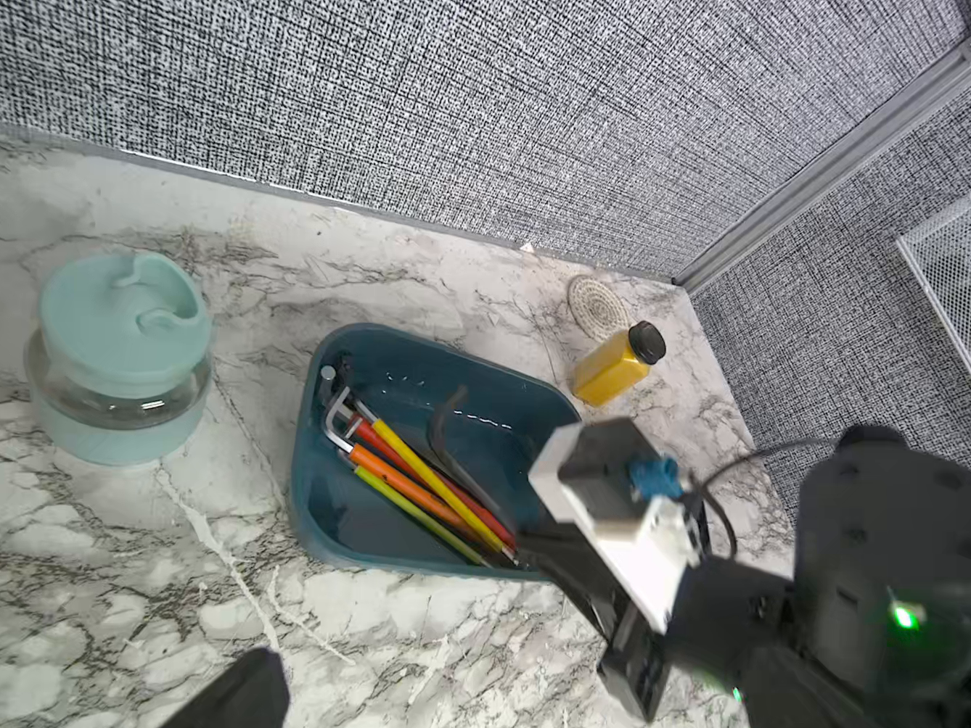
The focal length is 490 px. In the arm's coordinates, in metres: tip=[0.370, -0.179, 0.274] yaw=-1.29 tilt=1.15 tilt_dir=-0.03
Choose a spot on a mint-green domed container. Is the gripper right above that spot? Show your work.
Mint-green domed container: pixel (117, 357)
Spot straight below the gripper: (245, 714)
Offset right in the image ≈ -0.108 m
Offset up in the image ≈ 0.125 m
Image right, in the arm's axes = (cos(yaw), sin(yaw)) = (cos(-1.29), sin(-1.29)) = (0.277, -0.961)
Image up, in the arm's axes = (-sin(yaw), cos(yaw)) = (0.961, 0.277)
Move = offset right · image right + offset up · image up = -0.108 · (0.277, -0.961) + 0.125 · (0.961, 0.277) = (0.090, 0.138) m
Goal = tip + move = (0.370, -0.179) + (0.090, 0.138) = (0.460, -0.041) m
Distance to move = √(0.090² + 0.138²) = 0.165 m
Lined up (within 0.02 m)? 0.165 ≥ 0.02, so no
